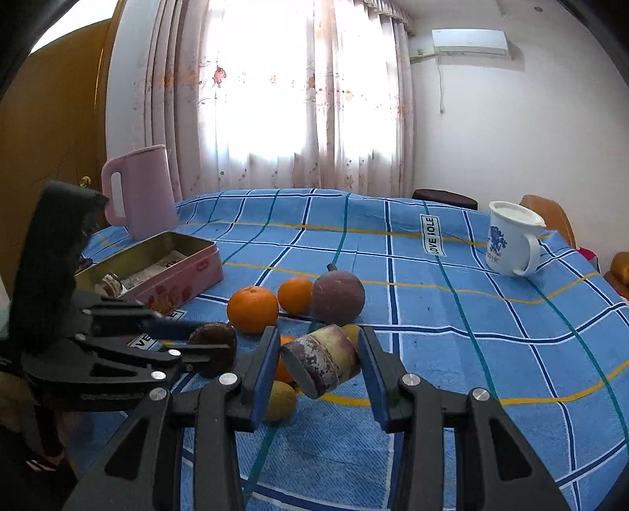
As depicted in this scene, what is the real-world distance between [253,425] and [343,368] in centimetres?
5.4

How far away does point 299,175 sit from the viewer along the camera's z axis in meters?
1.46

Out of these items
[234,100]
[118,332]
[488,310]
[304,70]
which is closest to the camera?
[118,332]

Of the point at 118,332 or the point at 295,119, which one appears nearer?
the point at 118,332

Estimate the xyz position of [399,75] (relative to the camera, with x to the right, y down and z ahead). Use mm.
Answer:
(793, -1883, 1653)

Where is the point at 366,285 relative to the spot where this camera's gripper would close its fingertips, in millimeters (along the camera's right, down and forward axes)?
(55, -20, 145)

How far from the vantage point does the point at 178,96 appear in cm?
78.3

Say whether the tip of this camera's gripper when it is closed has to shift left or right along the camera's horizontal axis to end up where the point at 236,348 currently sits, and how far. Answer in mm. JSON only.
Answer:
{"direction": "left", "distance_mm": 63}

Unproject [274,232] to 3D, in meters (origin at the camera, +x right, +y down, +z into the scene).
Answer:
(-0.078, -0.070, 0.437)

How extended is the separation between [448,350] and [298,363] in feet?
0.46

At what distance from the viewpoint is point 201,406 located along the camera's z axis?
6.1 cm

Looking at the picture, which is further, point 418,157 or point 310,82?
point 418,157

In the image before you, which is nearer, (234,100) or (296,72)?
(234,100)

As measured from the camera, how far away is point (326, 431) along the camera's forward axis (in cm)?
12.4

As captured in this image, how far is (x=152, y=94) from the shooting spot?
67.4 centimetres

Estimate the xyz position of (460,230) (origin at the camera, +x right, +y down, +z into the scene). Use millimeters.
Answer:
(256, -72, 372)

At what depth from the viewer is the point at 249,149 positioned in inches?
47.01

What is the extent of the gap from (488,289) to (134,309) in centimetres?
38.3

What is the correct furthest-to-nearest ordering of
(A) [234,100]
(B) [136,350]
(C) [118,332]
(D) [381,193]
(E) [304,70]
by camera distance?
1. (D) [381,193]
2. (E) [304,70]
3. (A) [234,100]
4. (C) [118,332]
5. (B) [136,350]

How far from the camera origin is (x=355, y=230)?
1.381ft

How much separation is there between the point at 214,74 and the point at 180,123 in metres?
0.32

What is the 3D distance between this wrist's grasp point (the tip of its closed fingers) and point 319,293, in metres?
0.07

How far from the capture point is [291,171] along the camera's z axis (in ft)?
4.59

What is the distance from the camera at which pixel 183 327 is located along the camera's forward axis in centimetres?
16.5

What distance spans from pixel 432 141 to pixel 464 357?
8.440 feet

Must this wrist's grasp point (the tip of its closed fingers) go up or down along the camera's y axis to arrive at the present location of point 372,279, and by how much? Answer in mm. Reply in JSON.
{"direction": "up", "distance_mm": 26}

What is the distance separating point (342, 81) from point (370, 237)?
62.39 inches
